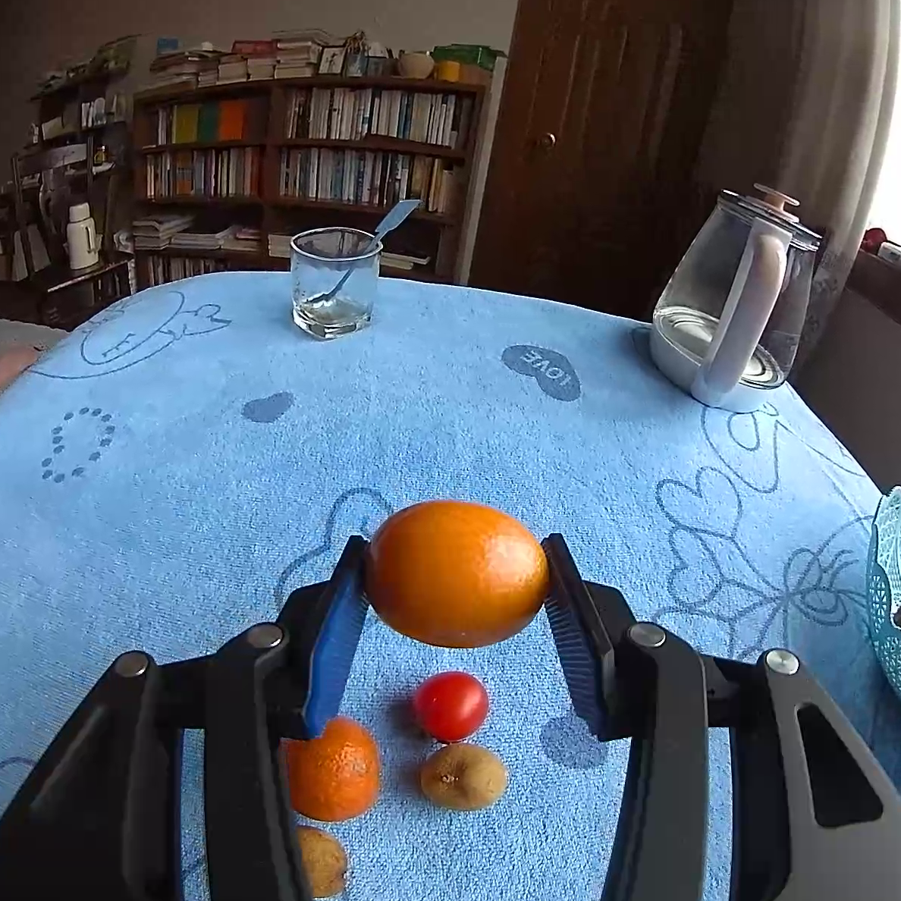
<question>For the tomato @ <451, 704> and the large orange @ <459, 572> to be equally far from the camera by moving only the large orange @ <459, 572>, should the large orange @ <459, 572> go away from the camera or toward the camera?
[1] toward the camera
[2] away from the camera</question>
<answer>2</answer>
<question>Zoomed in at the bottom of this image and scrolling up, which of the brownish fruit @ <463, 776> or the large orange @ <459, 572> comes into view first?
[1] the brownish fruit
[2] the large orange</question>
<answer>1</answer>
